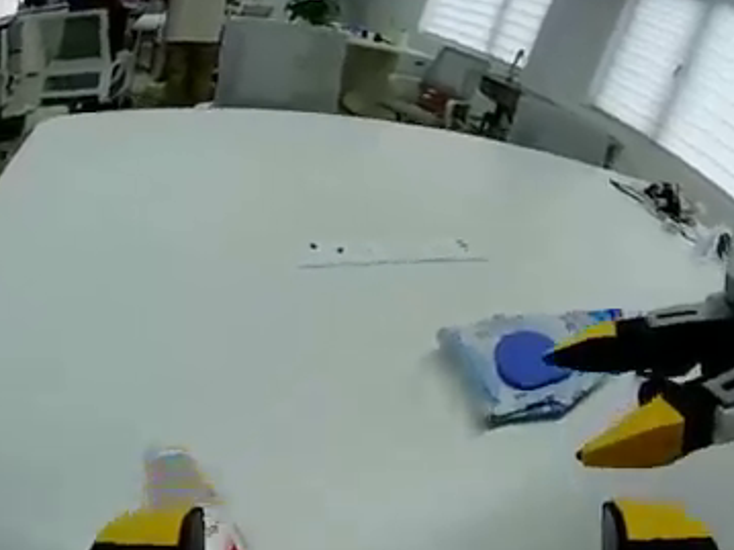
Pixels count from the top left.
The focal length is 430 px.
I need the actual distance from the white power strip seen at column 391, row 254 to the white table seen at column 146, row 305, not the on-screen one. (Unit: cm)
distance from the white power strip seen at column 391, row 254 to the white table seen at column 146, row 305 is roughly 30.7 centimetres

I need the actual distance from the spot at pixel column 702, row 270 to the spot at pixel column 448, row 182, not the on-screen one. (Unit: cm)
distance from the spot at pixel column 702, row 270 to the spot at pixel column 448, row 182 is roughly 81.5 centimetres

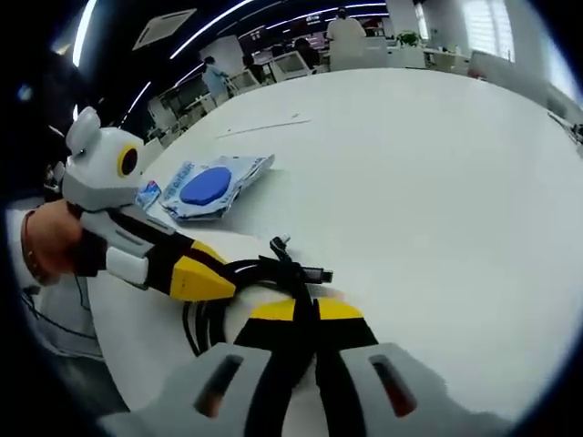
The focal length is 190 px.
I need the actual distance from the white table seen at column 428, row 183 to the pack seen at column 208, row 187, not the on-screen one. (Unit: cm)
distance from the white table seen at column 428, row 183 to the pack seen at column 208, row 187 is roughly 27.3 centimetres

I need the actual distance from the spot at pixel column 396, row 87 to the spot at pixel column 244, row 303, not the on-screen one. (Unit: cm)
distance from the spot at pixel column 396, row 87 to the spot at pixel column 244, row 303 is roughly 54.5 centimetres

